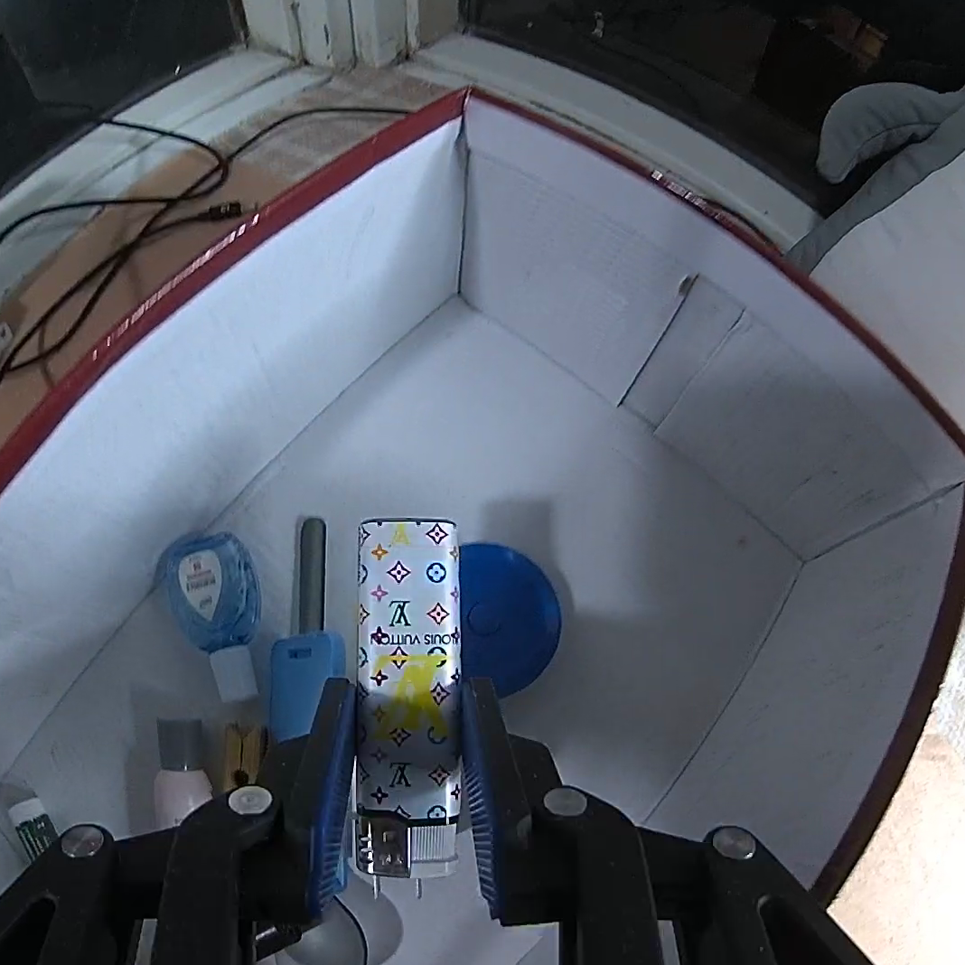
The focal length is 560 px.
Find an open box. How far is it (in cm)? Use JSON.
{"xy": [259, 223], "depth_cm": 11.1}
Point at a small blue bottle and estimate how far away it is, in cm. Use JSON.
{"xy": [210, 593], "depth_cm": 17.0}
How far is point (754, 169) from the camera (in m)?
0.230
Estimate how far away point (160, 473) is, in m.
0.150
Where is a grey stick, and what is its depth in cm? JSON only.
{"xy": [311, 571], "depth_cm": 18.7}
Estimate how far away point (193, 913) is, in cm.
5.4
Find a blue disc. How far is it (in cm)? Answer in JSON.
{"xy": [509, 615], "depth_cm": 17.0}
